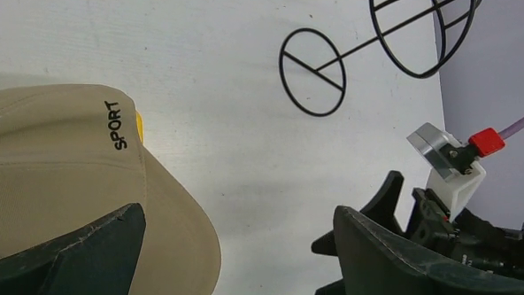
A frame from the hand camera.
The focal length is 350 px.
Q1. How far forward must the end effector still travel before its fingertips draw level with the small dark embroidered logo?
A1. About 133mm.

Q2. How far to the left or right of where the gripper is pointing is the tan cap?
A2. Left 134mm.

Q3. How far do I need to slide sideways to line up with the small dark embroidered logo?
A3. Left 107mm.

